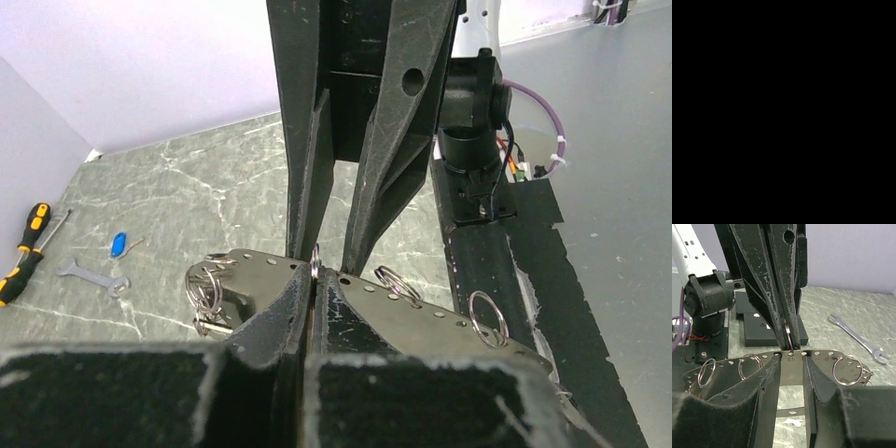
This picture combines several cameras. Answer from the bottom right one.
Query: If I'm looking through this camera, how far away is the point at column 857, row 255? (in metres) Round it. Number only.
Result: 0.74
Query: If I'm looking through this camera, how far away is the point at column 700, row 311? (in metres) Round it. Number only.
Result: 0.40
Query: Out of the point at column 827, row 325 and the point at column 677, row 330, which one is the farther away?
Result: point at column 827, row 325
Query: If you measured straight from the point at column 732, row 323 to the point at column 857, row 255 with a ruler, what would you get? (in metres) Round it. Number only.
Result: 0.53
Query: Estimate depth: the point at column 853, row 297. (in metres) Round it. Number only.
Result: 0.78
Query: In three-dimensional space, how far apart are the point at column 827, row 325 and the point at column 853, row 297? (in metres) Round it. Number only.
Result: 0.24
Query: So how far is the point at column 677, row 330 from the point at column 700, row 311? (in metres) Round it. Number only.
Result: 0.12
